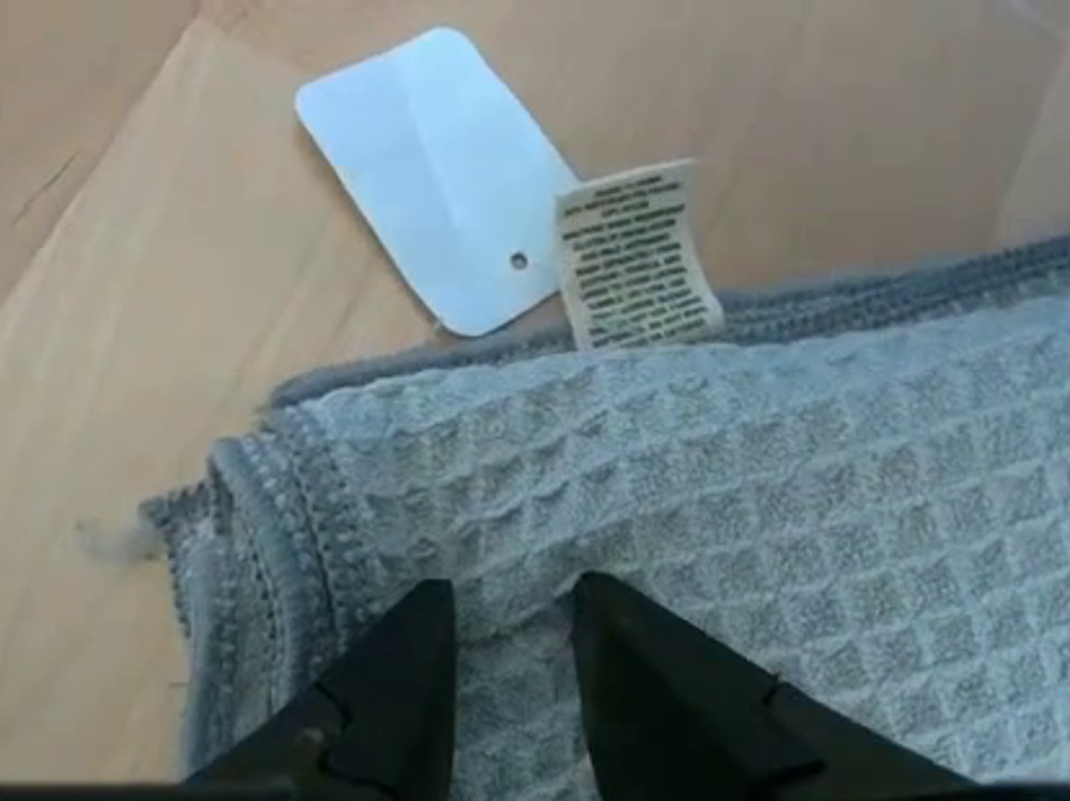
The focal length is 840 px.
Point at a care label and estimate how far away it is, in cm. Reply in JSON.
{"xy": [634, 254], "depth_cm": 13.9}
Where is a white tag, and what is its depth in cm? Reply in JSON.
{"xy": [430, 171], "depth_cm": 14.0}
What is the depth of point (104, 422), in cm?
12.5
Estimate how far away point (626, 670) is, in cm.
8.0
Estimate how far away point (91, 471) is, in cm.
12.3
